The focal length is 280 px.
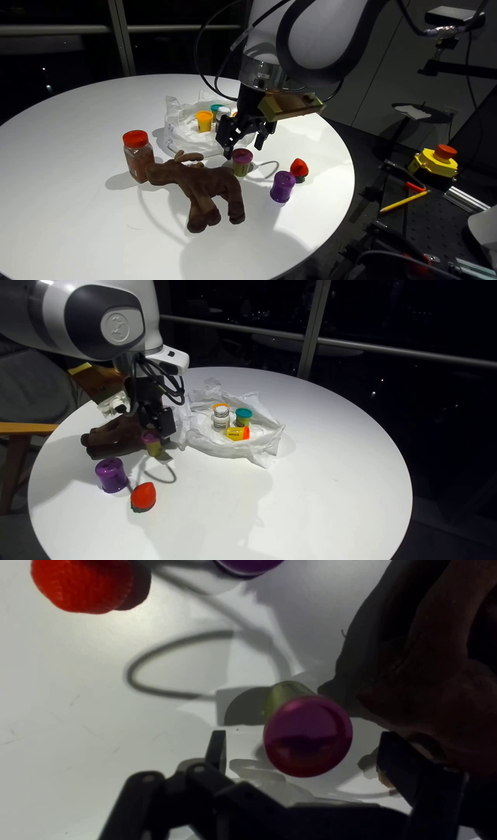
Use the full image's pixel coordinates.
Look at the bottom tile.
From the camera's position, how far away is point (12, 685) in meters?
0.192

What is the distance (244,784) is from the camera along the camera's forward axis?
98 millimetres

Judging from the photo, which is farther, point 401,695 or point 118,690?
point 118,690

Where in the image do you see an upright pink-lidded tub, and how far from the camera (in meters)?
(308,739), 0.165 meters

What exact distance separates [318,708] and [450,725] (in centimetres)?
8.1

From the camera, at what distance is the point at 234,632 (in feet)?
0.628

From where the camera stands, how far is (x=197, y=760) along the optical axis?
0.224 meters

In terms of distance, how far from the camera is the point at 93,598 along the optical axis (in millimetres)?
142

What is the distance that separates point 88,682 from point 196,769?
0.128 m

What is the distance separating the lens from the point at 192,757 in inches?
8.76

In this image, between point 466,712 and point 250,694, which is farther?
point 250,694

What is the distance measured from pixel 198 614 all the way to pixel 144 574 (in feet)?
0.128

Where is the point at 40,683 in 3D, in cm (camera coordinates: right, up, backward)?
(-14.2, 1.3, -19.3)

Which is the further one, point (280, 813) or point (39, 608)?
point (39, 608)

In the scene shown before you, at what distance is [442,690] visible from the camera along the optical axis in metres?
0.158

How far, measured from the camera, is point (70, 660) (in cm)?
18.9

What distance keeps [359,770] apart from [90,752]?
21.4 cm

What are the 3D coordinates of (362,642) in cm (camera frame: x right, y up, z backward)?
(7.9, 4.2, -20.1)
